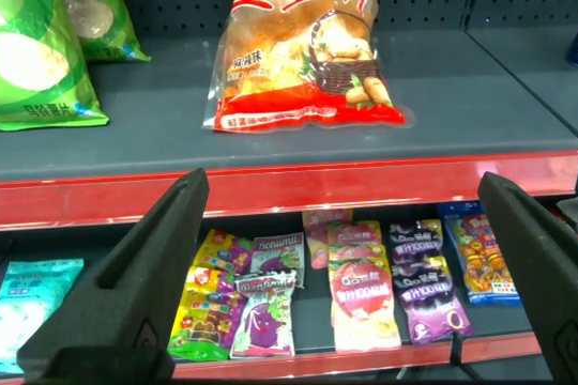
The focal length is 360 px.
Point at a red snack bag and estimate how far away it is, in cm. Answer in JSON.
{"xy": [297, 75], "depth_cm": 31.1}
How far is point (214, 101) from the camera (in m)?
0.335
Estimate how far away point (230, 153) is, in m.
0.300
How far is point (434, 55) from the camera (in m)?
0.458
